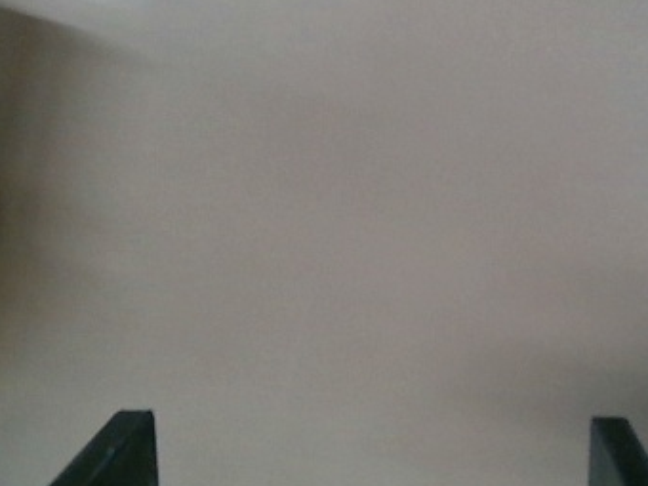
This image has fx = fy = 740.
The spot at (340,244) has a depth from the camera of 23.8in.
The spot at (641,246) has a depth from the camera of 22.4in.
The spot at (273,384) has a depth from the camera of 25.5in.
The spot at (124,42) has a depth from the camera of 23.1in.
The spot at (324,483) has a depth from the camera of 26.2in.
The spot at (422,126) has a depth from the camera of 22.4in.
In camera coordinates, the spot at (610,117) has a depth of 21.4in.
